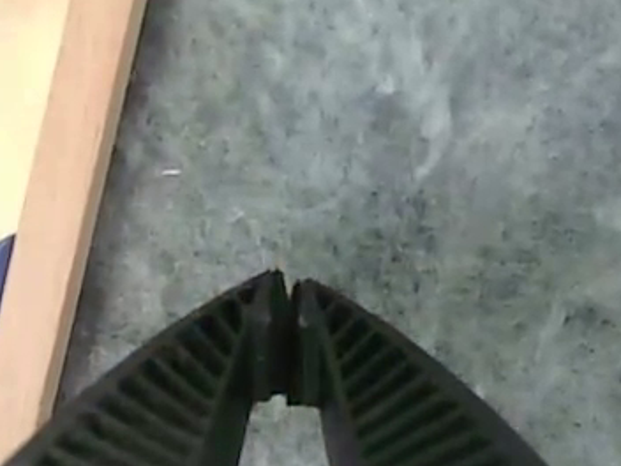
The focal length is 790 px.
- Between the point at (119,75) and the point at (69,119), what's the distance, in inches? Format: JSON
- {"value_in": 0.4}
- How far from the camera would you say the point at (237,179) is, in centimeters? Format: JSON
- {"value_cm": 13.9}
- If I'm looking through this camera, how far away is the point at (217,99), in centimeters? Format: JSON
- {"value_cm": 13.7}
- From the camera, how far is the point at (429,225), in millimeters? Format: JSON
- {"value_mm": 140}
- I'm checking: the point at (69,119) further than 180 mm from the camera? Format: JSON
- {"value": false}
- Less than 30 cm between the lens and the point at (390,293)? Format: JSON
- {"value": true}
